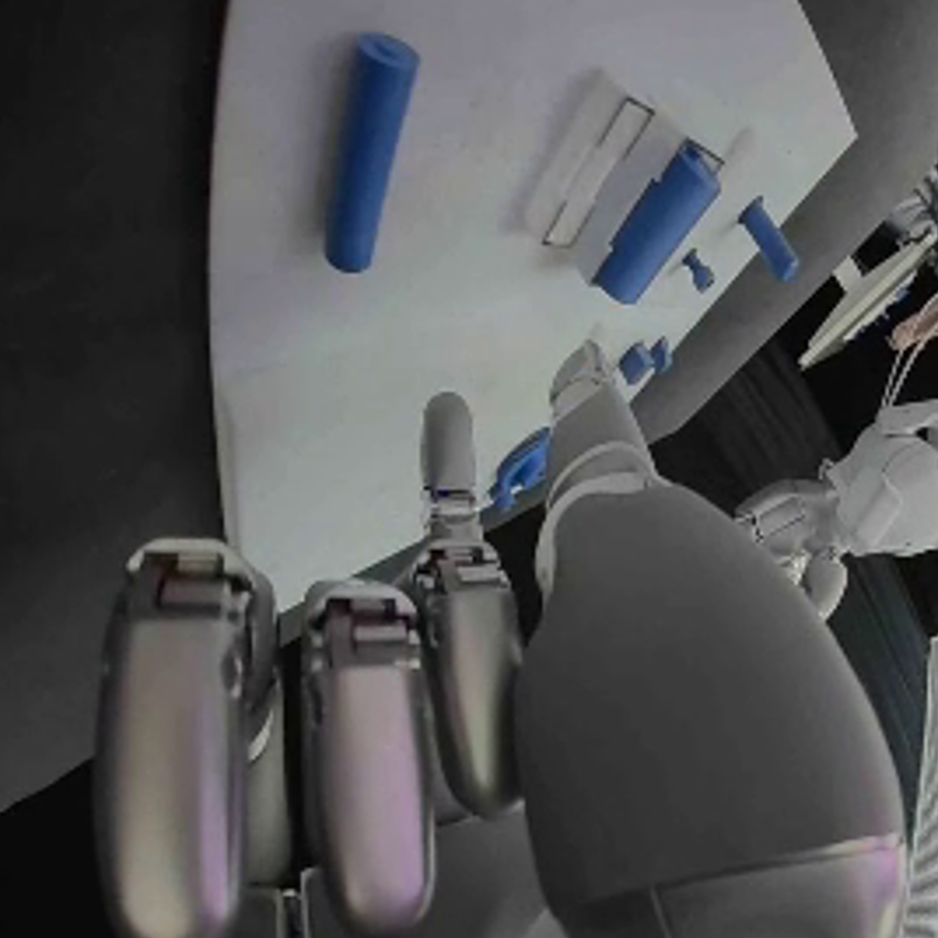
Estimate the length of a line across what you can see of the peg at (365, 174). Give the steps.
Real size ≈ 5.1 cm
Opposite edges: (349, 272), (388, 37)
Apparent size = √((388 - 349)² + (272 - 37)²) = 238 px
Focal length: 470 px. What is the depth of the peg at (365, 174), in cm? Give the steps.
Distance from the camera = focal length × real size / apparent size = 470 × 5.1 / 238 = 10.1 cm
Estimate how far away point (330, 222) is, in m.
0.109
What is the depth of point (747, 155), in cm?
21.4
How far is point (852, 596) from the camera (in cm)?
167.3
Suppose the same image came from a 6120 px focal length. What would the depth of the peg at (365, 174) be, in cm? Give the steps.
Distance from the camera = focal length × real size / apparent size = 6120 × 5.1 / 238 = 131.1 cm
